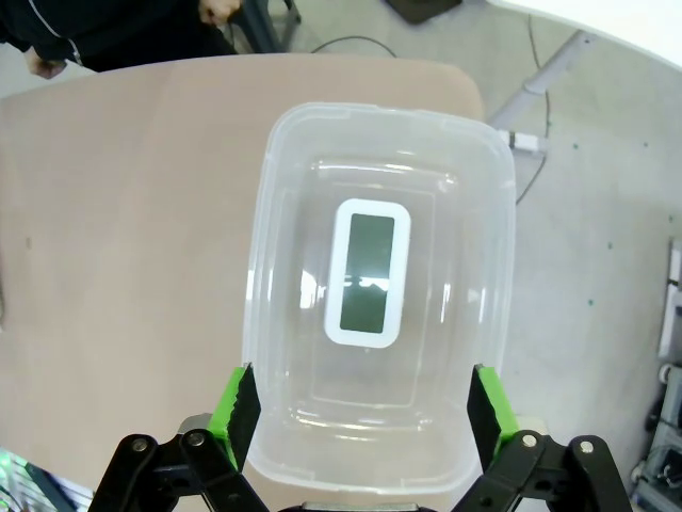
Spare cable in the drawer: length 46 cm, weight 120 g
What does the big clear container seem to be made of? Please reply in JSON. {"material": "plastic"}
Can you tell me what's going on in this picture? A black and green gripper is held over a clear container on a beige table, with a white-framed device with a dark screen lying inside it and a person partly visible at the top left.
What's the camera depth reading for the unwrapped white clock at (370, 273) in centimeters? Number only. 35.0
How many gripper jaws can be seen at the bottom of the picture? Two
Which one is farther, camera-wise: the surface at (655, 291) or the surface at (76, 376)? surface at (655, 291)
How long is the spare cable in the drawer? 46 cm
